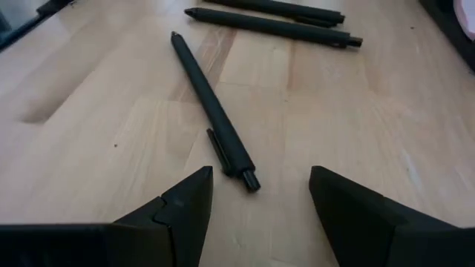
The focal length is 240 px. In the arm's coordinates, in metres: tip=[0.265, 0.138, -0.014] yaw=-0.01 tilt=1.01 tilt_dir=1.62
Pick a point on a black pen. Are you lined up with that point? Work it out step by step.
Black pen: pixel (213, 111)
Going straight down, the gripper lands at: (261, 175)
Gap right in the picture ≈ -0.023 m
Gap up in the picture ≈ 0.034 m
Picture right, in the arm's axes = (cos(yaw), sin(yaw)) = (cos(-0.01), sin(-0.01)) = (1.000, -0.010)
Picture up, in the arm's axes = (-sin(yaw), cos(yaw)) = (0.010, 1.000)
Move = gap right * picture right + gap up * picture up = -0.023 * (1.000, -0.010) + 0.034 * (0.010, 1.000) = (-0.023, 0.034) m
Target = tip + move = (0.265, 0.138) + (-0.023, 0.034) = (0.242, 0.172) m
Length of the move = sqrt((-0.023)^2 + 0.034^2) = 0.041 m
Lined up (within 0.02 m)? 0.041 >= 0.02, so no
